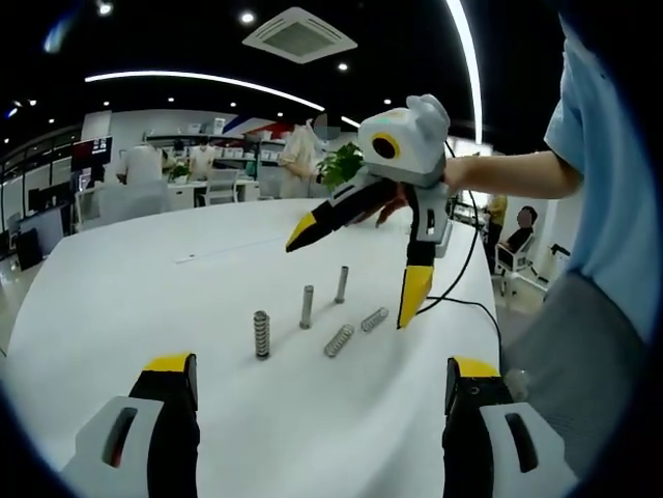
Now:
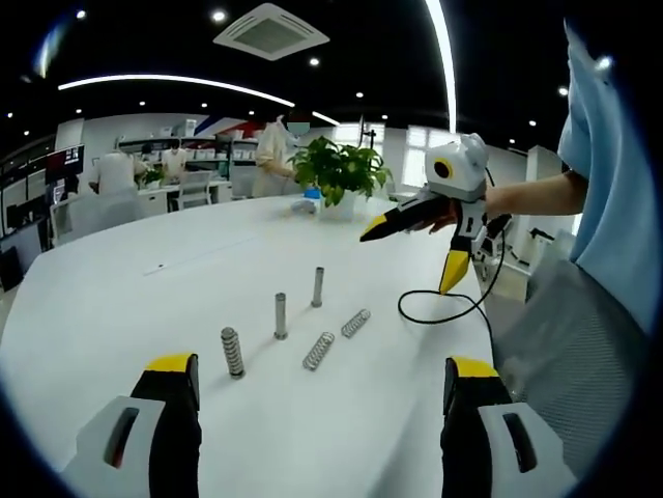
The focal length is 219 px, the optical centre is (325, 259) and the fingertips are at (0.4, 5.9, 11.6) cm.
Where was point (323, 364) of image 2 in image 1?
[341, 355]
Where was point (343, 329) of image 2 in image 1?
[362, 324]
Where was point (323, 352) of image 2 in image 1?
[343, 343]
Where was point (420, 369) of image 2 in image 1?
[429, 367]
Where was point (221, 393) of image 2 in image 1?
[245, 373]
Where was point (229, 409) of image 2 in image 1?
[250, 389]
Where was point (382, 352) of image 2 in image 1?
[396, 348]
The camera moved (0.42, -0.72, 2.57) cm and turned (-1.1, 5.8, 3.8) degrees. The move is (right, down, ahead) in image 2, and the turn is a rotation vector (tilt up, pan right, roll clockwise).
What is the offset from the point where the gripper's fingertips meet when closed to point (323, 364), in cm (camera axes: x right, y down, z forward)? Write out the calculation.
Same point in image 1: (341, 355)
Lens distortion: too large to triangulate
Depth ≈ 21.2 cm
Right of the camera ≈ -0.2 cm
Down from the camera ≈ 11.1 cm
From the fingertips = (right, down, depth) - fingertips = (-0.2, 11.1, 21.2) - (0.4, 5.9, 11.6) = (-0.6, 5.2, 9.6) cm
Between the fingers? no
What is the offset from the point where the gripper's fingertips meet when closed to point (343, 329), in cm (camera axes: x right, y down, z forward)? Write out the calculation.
Same point in image 1: (362, 324)
Lens distortion: small
With the camera's turn undone = (362, 324) rotated by (1.1, -5.8, -3.8) degrees = (343, 317)
Parallax in y = 317 - 329 = -12 px
Pixels from centre = 317 - 259 = 58 px
Depth = (focal length × move down - pixels from centre × move ahead) / parallax = (219 × (-0.72) - 58 × 2.57) / (-12) = (-157.68 - 149.06) / (-12) = -306.74 / (-12) = 25.6 cm
Right of the camera ≈ 2.1 cm
Down from the camera ≈ 8.5 cm
From the fingertips = (right, down, depth) - fingertips = (2.1, 8.5, 25.6) - (0.4, 5.9, 11.6) = (1.7, 2.6, 14.0) cm
Between the fingers? no
